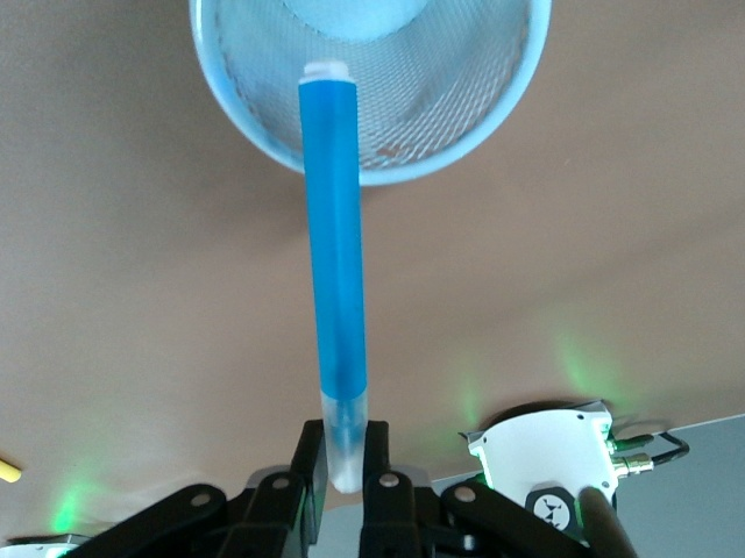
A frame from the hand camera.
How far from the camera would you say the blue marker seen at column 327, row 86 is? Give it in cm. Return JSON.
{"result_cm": 10.6}
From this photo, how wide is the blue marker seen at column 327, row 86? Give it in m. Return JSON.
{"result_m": 0.014}
